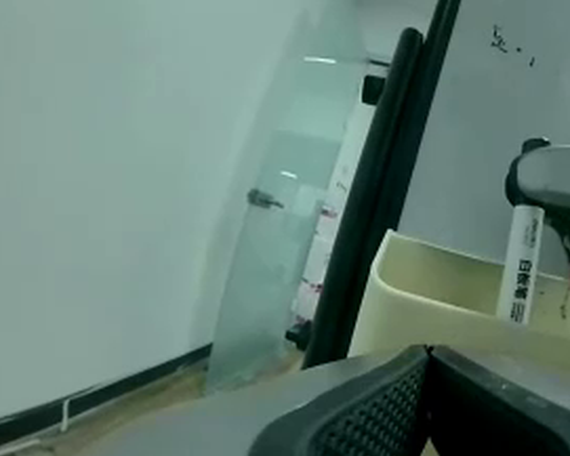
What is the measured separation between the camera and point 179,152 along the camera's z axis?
155.8cm

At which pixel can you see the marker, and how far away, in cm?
[522,265], 11.8 cm

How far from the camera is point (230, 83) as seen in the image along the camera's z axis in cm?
165.8

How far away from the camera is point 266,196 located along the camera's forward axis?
2.057 m

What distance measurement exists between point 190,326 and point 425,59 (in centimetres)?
199.9

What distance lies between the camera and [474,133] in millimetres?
206

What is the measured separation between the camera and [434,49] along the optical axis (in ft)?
0.714

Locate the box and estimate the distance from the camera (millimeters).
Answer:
(446, 291), 162 millimeters

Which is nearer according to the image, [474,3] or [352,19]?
[474,3]

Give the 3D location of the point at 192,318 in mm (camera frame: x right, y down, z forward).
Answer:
(-550, 518, 1961)

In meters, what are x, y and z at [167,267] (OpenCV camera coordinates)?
(-0.593, 0.200, 1.705)

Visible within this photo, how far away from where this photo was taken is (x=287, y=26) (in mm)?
1817

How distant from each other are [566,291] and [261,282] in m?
2.203

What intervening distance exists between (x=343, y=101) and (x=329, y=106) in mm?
195

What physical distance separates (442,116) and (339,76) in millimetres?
2499

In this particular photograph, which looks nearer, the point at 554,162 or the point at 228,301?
the point at 554,162

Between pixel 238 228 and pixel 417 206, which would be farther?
pixel 238 228

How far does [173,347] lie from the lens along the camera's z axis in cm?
187.9

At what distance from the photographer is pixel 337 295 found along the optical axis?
0.730ft
